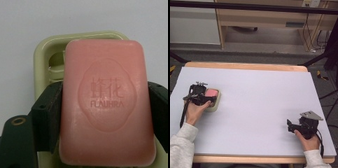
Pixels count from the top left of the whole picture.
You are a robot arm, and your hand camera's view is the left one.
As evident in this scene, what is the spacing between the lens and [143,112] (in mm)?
75

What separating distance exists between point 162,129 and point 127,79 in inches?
1.17

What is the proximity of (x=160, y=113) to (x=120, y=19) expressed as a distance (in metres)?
0.143

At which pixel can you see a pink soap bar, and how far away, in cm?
(107,101), 7.4 cm

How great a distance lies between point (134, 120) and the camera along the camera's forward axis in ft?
0.239

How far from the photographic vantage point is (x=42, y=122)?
65mm

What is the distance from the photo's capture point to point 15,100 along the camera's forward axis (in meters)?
0.141

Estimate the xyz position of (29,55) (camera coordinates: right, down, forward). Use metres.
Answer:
(-0.057, -0.029, 0.159)

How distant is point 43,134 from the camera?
0.067m

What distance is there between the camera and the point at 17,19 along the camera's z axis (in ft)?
0.573

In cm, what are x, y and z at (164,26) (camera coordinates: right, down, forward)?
(9.8, -7.0, 18.1)

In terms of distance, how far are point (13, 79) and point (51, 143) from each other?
3.99 inches

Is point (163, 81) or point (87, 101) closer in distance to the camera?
point (87, 101)

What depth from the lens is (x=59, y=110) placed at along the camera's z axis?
0.255ft

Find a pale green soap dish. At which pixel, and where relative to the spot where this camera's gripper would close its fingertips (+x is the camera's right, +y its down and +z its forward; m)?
(45, 59), offset (-0.044, -0.028, 0.012)

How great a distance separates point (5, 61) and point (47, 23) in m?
0.063

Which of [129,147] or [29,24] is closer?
[129,147]

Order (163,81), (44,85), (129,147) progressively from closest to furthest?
(129,147)
(44,85)
(163,81)

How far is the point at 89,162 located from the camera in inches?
2.75
